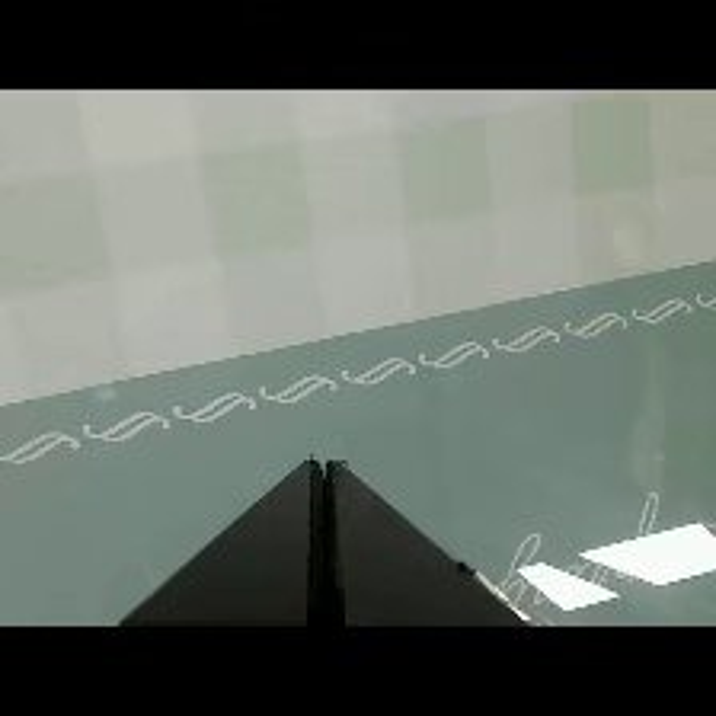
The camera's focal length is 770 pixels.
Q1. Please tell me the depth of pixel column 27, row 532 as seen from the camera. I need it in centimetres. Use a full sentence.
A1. The z-distance from the camera to pixel column 27, row 532 is 29.6 centimetres.

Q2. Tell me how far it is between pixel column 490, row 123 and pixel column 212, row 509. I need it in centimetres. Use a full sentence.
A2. Going straight from pixel column 490, row 123 to pixel column 212, row 509 covers 19.7 centimetres.

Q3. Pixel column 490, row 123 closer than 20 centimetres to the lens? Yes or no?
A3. no

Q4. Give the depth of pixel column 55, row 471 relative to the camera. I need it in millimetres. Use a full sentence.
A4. Pixel column 55, row 471 is at a depth of 295 millimetres.

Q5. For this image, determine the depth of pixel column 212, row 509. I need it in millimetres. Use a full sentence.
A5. The camera is separated from pixel column 212, row 509 by 314 millimetres.

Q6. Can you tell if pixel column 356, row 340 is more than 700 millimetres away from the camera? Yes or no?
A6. no

